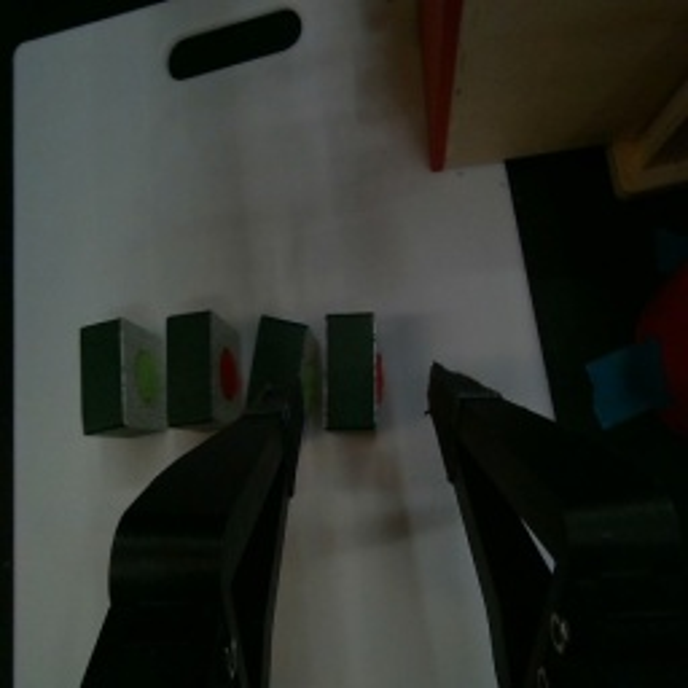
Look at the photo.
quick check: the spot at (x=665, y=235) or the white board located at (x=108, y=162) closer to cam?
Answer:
the spot at (x=665, y=235)
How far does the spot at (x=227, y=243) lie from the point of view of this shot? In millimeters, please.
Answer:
223 mm
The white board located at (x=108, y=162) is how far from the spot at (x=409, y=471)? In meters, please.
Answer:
0.211 m
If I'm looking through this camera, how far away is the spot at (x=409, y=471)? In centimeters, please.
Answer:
19.8 cm
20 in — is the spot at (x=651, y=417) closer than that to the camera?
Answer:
yep
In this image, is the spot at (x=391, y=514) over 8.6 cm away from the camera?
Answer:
yep
